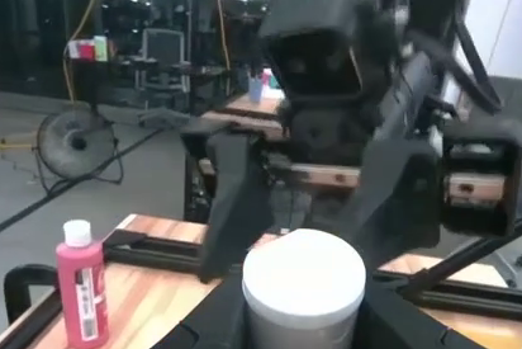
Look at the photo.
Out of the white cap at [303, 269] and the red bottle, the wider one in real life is the red bottle.
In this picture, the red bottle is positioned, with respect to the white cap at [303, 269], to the left.
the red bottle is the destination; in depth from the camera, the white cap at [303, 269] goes farther
